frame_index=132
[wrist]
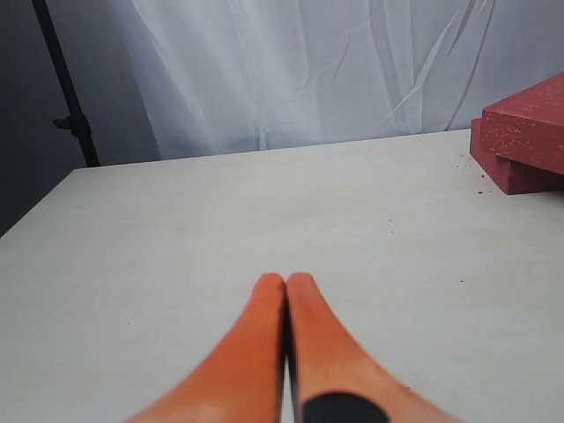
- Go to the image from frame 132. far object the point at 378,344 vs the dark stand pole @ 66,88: the dark stand pole @ 66,88
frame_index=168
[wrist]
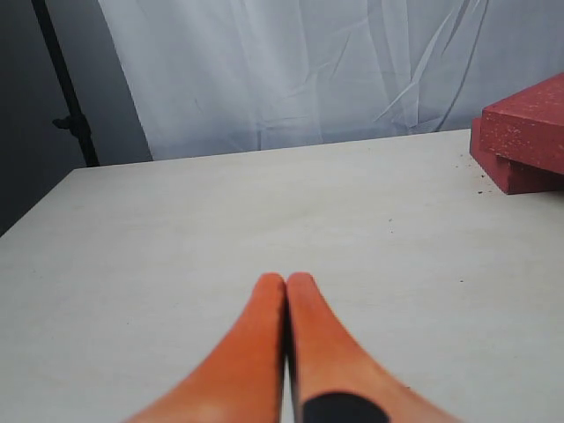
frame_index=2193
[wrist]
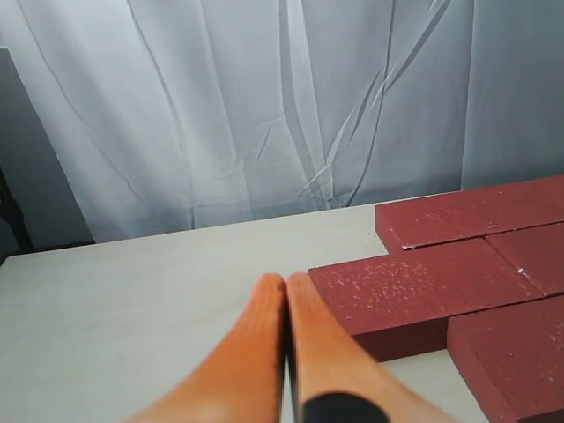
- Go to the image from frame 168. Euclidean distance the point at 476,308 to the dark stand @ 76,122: 714 millimetres
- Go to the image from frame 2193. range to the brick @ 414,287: 511 millimetres
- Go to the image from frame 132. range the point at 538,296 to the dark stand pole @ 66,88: 751 millimetres
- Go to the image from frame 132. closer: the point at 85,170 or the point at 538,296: the point at 538,296
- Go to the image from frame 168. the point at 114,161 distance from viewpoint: 839 millimetres
